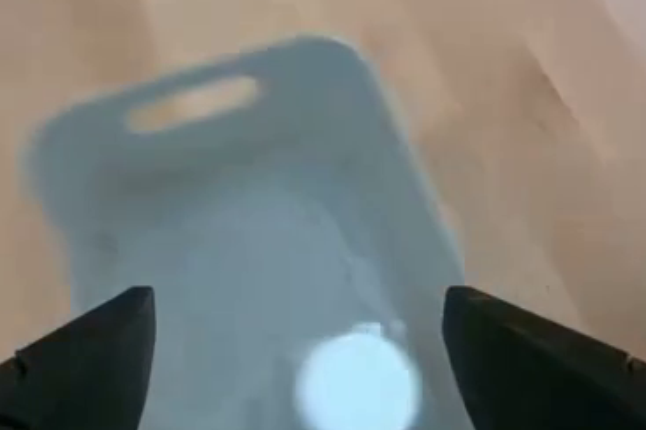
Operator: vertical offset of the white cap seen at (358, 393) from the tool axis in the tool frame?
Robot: Down: 9.3 cm
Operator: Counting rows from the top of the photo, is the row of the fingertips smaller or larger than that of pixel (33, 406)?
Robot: Smaller
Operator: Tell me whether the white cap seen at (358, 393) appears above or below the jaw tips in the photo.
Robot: Below
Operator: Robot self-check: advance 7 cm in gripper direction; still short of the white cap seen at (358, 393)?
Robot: Yes
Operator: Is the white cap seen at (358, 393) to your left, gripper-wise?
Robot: No
